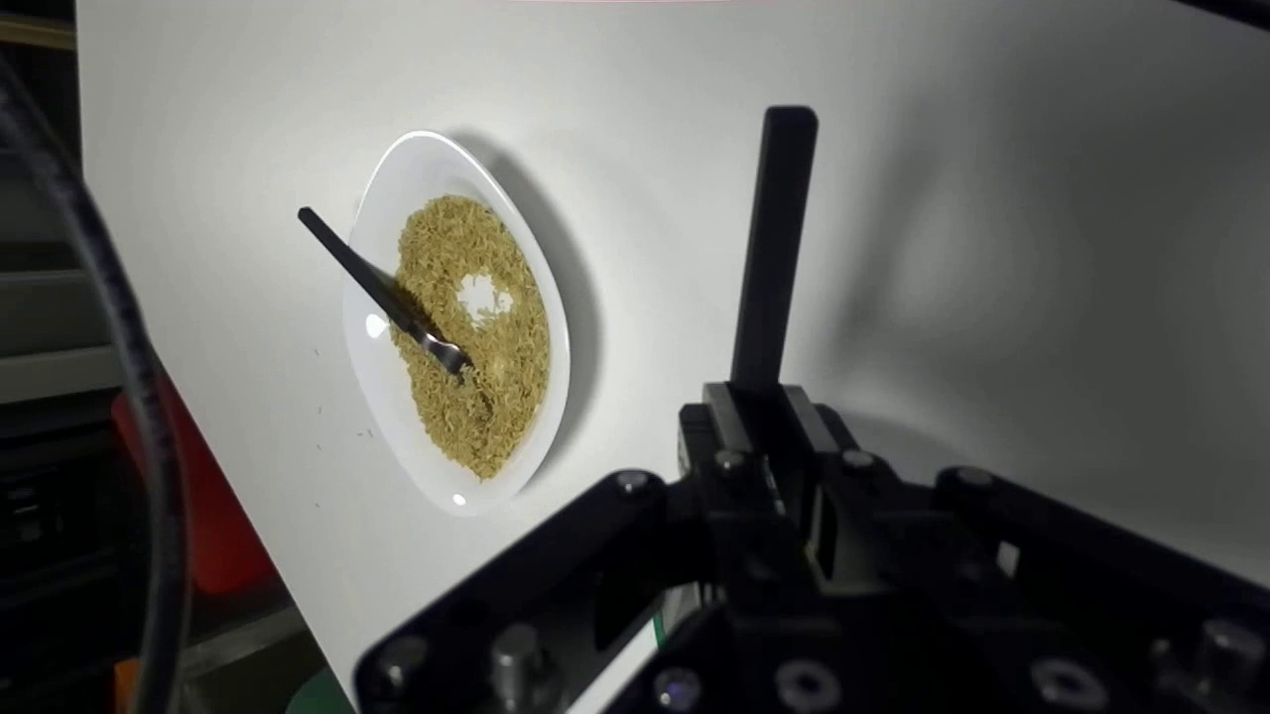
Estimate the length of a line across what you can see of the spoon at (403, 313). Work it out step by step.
Physical span ~ 15.5 cm
Edges: (297, 215), (461, 367)
Apparent span = sqrt((461 - 297)**2 + (367 - 215)**2) = 224 px
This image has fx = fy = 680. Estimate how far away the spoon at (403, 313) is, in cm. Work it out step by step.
Distance = focal length * physical span / apparent span = 680 * 15.5 / 224 = 47.1 cm
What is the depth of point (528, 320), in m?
0.384
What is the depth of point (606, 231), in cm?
34.9
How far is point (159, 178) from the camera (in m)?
0.825
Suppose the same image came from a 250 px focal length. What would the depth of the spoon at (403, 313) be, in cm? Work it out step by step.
Distance = focal length * physical span / apparent span = 250 * 15.5 / 224 = 17.3 cm
